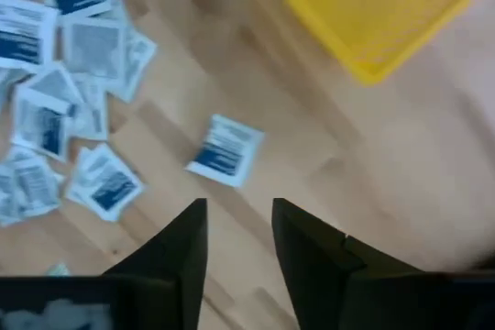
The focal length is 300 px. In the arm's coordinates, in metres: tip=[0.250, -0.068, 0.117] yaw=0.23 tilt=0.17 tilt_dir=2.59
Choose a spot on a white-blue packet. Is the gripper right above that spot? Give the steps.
White-blue packet: at (223, 161)
Spot straight below the gripper: (251, 147)
Gap right in the image ≈ -0.022 m
Gap up in the image ≈ -0.012 m
Image right, in the arm's axes = (cos(yaw), sin(yaw)) = (cos(0.23), sin(0.23)) = (0.974, 0.228)
Image up, in the arm's axes = (-sin(yaw), cos(yaw)) = (-0.228, 0.974)
Move = gap right × image right + gap up × image up = -0.022 × (0.974, 0.228) + (-0.012) × (-0.228, 0.974) = (-0.019, -0.017) m
Goal = tip + move = (0.250, -0.068) + (-0.019, -0.017) = (0.231, -0.085) m
Length of the move = √((-0.019)² + (-0.017)²) = 0.025 m
Lined up (within 0.02 m)? 0.025 ≥ 0.02, so no
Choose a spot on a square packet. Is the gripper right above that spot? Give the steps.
Square packet: at (21, 21)
Spot straight below the gripper: (251, 147)
Gap right in the image ≈ -0.168 m
Gap up in the image ≈ 0.093 m
Image right, in the arm's axes = (cos(yaw), sin(yaw)) = (cos(0.23), sin(0.23)) = (0.974, 0.228)
Image up, in the arm's axes = (-sin(yaw), cos(yaw)) = (-0.228, 0.974)
Move = gap right × image right + gap up × image up = -0.168 × (0.974, 0.228) + 0.093 × (-0.228, 0.974) = (-0.185, 0.052) m
Goal = tip + move = (0.250, -0.068) + (-0.185, 0.052) = (0.065, -0.016) m
Length of the move = √((-0.185)² + 0.052²) = 0.192 m
Lined up (within 0.02 m)? 0.192 ≥ 0.02, so no
